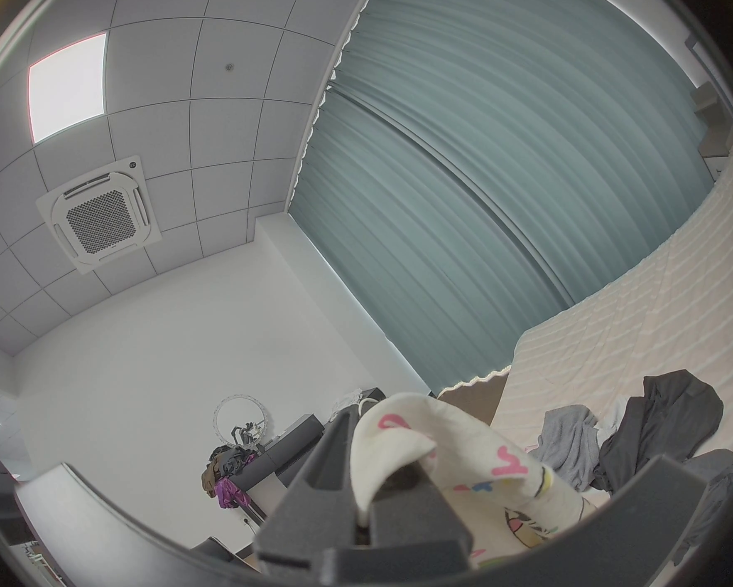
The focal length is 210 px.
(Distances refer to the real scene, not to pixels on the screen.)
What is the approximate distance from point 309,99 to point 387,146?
97.8 cm

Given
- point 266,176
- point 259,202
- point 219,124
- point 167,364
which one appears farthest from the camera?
point 259,202

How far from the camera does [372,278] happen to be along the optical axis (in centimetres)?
214.7

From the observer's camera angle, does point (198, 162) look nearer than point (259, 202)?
Yes

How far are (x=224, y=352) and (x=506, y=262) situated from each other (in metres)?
2.51

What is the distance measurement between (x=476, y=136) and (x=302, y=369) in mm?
2422

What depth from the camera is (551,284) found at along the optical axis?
1.11 m

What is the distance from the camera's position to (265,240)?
2.40 metres

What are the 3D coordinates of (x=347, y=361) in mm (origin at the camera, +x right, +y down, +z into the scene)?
(-191, 703, 2178)

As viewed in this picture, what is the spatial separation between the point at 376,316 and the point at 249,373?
56.34 inches

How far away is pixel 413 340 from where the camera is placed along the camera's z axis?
210.2 centimetres

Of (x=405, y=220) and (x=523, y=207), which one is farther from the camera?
(x=405, y=220)

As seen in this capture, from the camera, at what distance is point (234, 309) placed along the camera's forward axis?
6.850ft

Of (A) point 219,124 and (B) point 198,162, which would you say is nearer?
(A) point 219,124

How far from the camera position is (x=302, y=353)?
7.156 feet

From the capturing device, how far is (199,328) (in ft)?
5.94

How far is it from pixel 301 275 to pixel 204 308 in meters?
1.14

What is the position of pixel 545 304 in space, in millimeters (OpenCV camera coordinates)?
(1189, 74, 1184)

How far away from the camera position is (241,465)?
1.17m

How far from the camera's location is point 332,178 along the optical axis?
1.94 meters

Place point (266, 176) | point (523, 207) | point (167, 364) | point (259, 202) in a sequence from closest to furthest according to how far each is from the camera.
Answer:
point (523, 207) → point (167, 364) → point (266, 176) → point (259, 202)

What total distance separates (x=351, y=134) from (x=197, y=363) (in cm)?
252.2

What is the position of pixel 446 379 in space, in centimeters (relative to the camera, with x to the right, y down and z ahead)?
(81.6, 86.6, 202.2)
